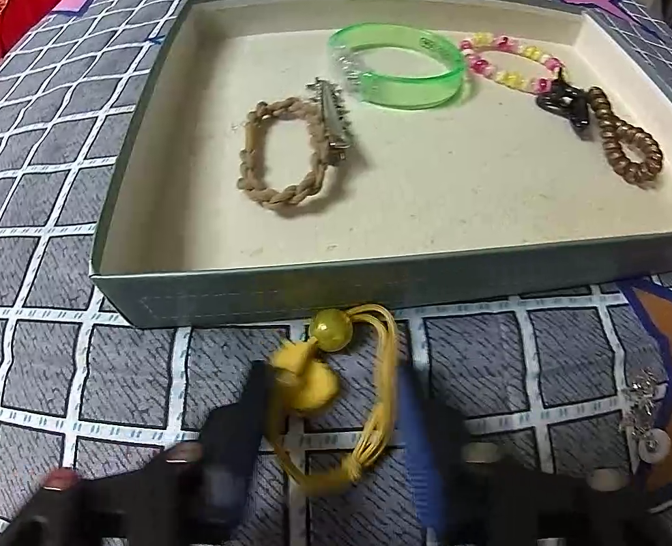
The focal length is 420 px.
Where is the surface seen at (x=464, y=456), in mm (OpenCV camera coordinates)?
(27, 38, 79)

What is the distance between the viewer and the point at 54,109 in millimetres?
212

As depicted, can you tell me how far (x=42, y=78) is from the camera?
9.42 inches

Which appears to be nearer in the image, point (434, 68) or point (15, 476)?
point (15, 476)

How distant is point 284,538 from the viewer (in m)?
0.104

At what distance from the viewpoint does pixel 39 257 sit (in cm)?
15.3

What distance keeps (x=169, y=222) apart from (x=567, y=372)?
16.1cm

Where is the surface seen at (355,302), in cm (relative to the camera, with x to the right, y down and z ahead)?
(0.6, 0.9, 13.3)

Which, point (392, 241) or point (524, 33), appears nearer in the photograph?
point (392, 241)

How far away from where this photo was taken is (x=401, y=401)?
0.343 ft

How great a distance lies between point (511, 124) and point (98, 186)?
20.8cm

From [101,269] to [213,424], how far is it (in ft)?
0.197

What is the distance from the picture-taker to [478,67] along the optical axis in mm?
215

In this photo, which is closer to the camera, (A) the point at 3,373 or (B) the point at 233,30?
(A) the point at 3,373

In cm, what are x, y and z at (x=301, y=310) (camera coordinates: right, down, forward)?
(-1.1, 1.2, 13.3)

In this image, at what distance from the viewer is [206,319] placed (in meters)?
0.133

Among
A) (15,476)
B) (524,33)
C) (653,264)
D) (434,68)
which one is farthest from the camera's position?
(524,33)

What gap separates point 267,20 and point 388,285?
211 mm

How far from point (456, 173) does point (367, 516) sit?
5.47 inches

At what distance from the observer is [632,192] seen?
17.6 centimetres

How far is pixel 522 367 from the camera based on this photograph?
0.131 metres

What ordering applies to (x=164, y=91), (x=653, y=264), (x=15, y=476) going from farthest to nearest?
(x=164, y=91) → (x=653, y=264) → (x=15, y=476)

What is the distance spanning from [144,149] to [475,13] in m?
0.236
